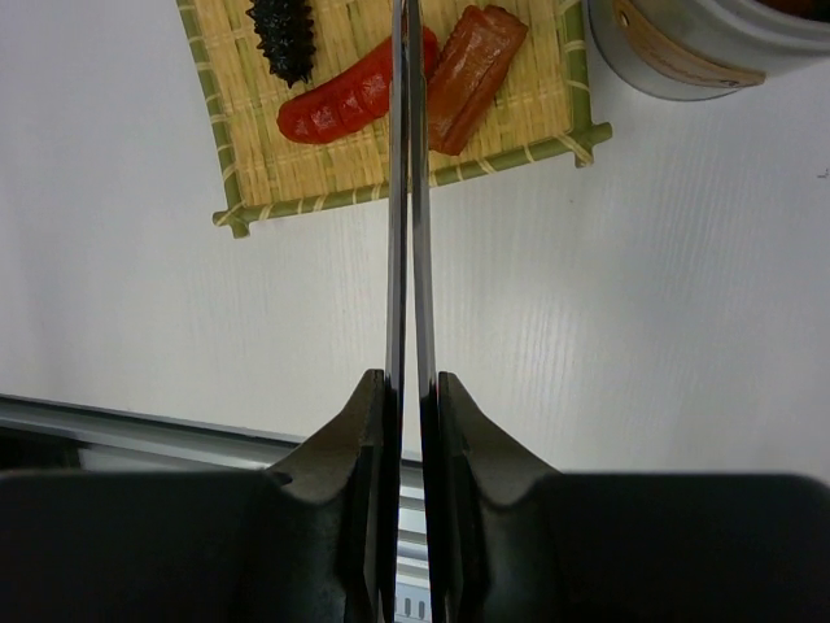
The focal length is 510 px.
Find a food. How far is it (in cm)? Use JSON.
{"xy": [483, 46], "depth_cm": 24.0}
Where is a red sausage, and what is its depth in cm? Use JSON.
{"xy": [344, 104], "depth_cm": 25.9}
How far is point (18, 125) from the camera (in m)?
0.343
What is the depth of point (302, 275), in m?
0.326
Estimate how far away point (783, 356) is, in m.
0.271
